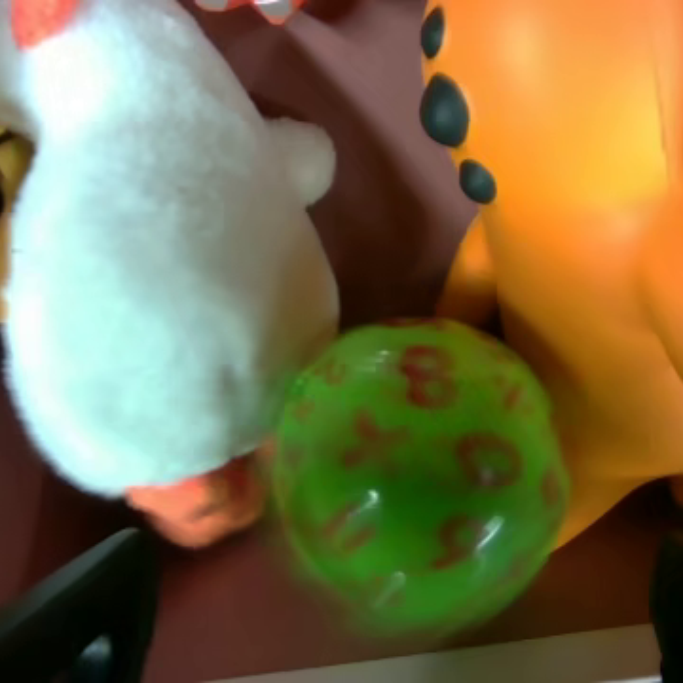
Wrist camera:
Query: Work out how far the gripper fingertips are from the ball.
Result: 2.1 cm
